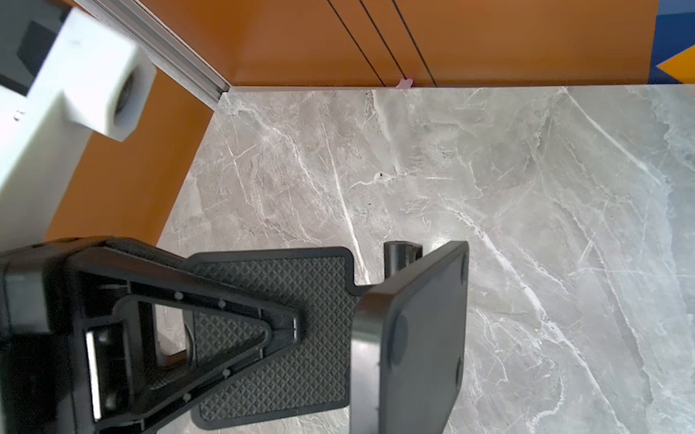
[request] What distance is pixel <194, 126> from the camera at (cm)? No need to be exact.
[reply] About 70 centimeters
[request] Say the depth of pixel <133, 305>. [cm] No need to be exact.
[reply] About 14 centimeters
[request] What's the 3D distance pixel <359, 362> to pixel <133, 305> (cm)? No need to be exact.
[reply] About 10 centimeters
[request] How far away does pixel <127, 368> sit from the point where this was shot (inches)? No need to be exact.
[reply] About 5 inches
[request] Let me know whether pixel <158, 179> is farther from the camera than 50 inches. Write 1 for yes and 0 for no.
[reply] 0
